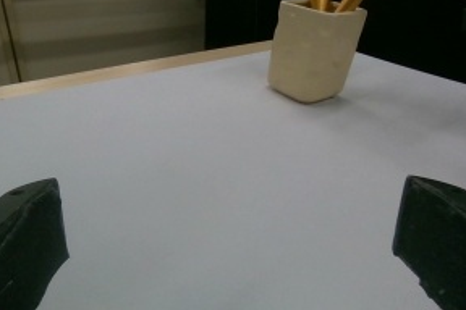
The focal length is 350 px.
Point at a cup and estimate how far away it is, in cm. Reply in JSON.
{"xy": [316, 36], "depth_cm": 39.0}
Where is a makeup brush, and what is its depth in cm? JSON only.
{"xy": [343, 8], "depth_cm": 41.3}
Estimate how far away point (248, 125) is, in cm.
38.3
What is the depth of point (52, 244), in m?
0.09
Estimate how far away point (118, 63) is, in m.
1.67
